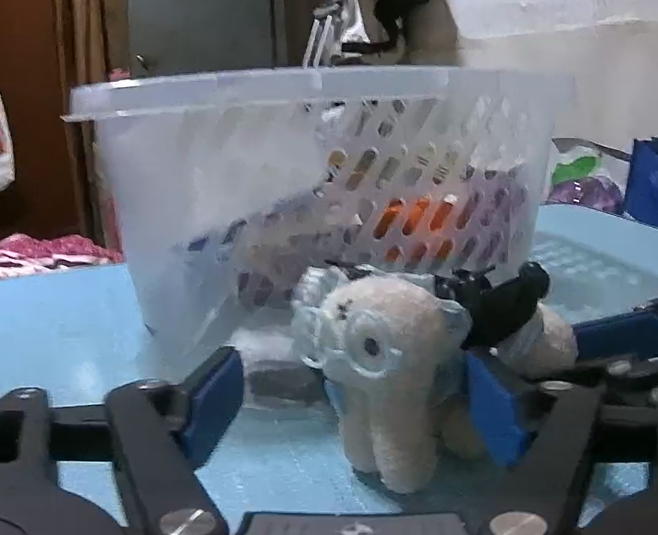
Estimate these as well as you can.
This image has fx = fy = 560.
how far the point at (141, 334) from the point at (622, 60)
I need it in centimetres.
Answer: about 99.8 cm
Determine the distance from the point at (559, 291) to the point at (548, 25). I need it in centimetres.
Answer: about 95.8 cm
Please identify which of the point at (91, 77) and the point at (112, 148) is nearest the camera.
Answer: the point at (112, 148)
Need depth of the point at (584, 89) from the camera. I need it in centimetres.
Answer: about 101.7 cm
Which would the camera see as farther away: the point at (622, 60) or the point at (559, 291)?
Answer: the point at (622, 60)
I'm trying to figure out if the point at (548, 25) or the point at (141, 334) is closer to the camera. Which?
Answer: the point at (141, 334)
